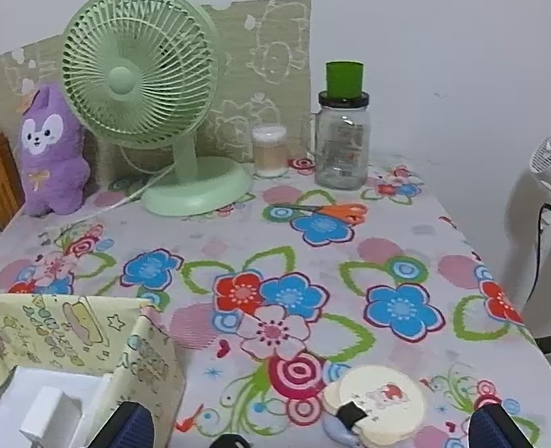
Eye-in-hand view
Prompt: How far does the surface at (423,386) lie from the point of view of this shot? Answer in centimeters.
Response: The camera is 30.5 cm from the surface at (423,386).

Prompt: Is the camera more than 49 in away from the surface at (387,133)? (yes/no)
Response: No

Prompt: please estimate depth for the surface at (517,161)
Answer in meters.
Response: It's 0.750 m away.

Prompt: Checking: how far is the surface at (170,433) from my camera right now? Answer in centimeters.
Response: Around 28.2 cm.

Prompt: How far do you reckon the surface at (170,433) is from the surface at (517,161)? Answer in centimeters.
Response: Around 81.1 cm, point to point.

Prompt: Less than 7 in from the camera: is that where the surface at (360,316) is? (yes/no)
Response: No

